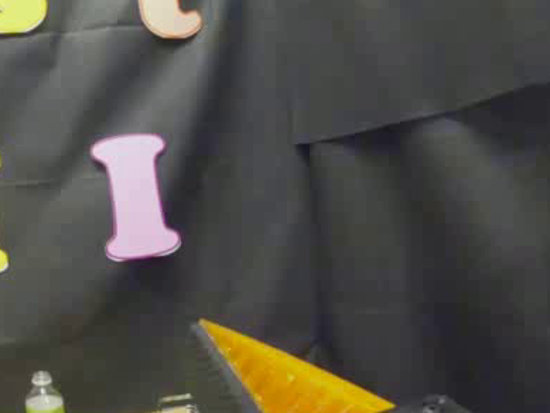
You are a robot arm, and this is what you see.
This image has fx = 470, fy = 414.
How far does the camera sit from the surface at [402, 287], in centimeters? 91.0
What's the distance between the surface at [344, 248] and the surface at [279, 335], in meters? 0.303
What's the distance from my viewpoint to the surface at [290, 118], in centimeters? 114.4
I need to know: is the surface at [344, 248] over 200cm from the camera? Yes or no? no
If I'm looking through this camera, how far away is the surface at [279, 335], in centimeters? 112.4
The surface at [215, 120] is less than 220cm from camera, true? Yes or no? yes
